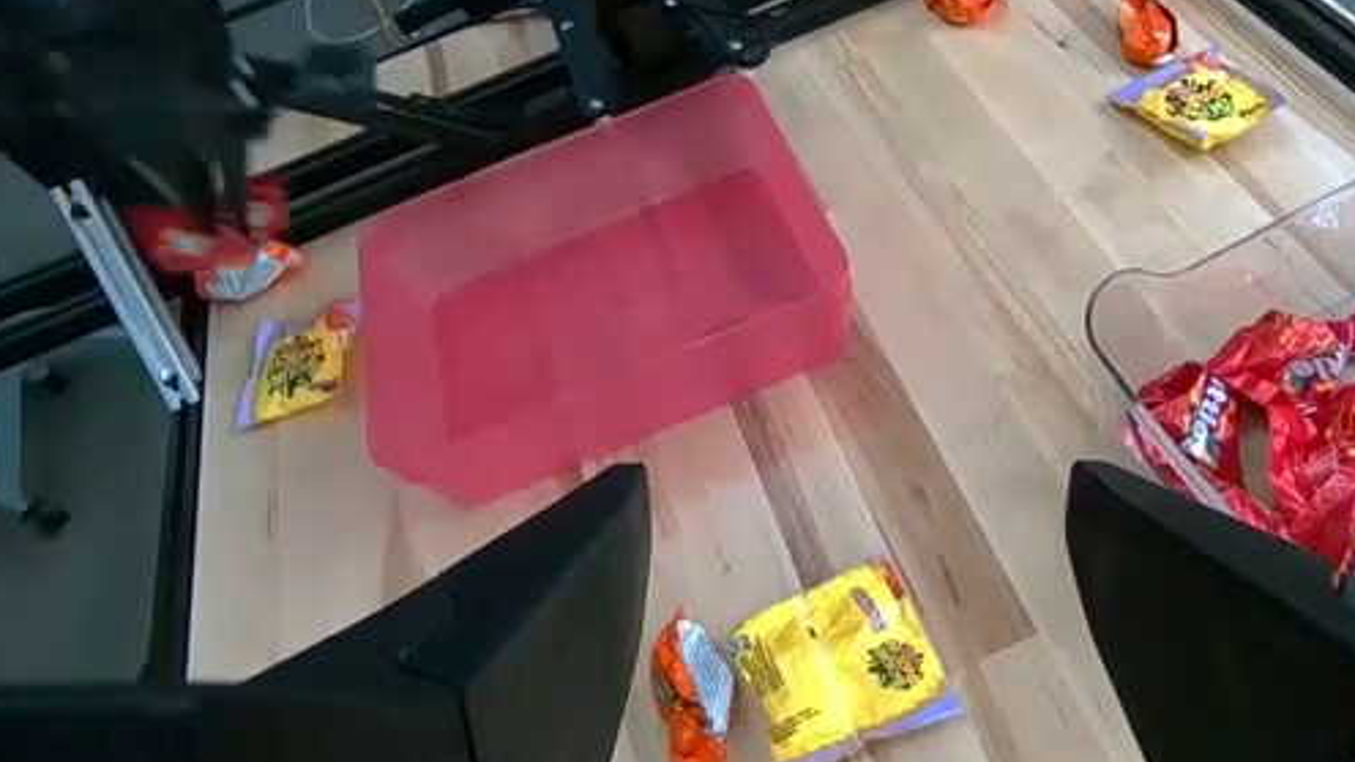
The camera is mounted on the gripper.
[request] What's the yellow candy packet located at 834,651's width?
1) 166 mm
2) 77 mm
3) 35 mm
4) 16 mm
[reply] 2
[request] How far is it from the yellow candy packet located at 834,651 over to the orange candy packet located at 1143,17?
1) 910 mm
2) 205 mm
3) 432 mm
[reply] 3
